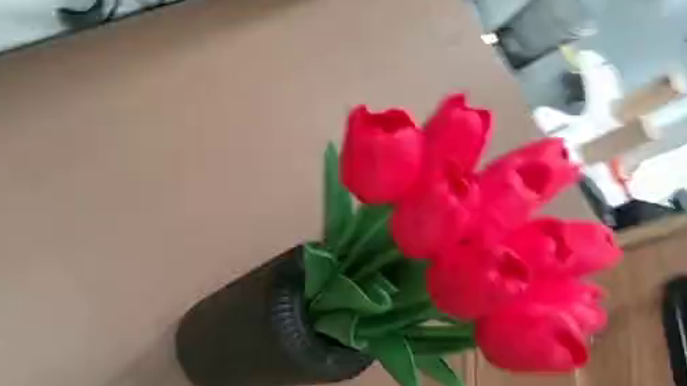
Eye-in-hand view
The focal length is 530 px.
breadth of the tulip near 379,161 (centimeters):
3
